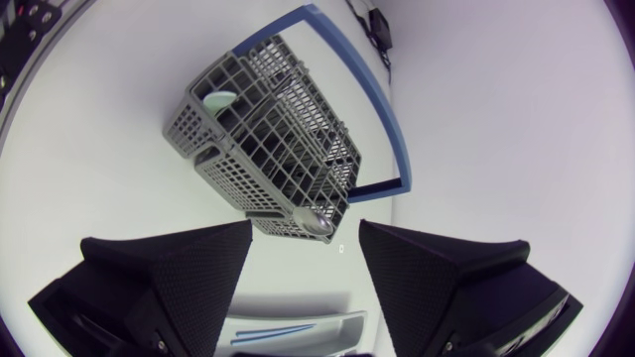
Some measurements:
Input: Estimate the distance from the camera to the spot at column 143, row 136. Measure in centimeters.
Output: roughly 21.3 centimeters
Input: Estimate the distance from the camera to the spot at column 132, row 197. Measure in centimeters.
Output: roughly 19.5 centimeters
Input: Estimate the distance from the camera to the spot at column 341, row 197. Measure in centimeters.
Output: roughly 27.5 centimeters
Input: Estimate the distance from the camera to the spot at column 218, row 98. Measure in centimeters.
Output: roughly 17.0 centimeters
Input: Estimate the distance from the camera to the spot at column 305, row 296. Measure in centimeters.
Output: roughly 36.3 centimeters
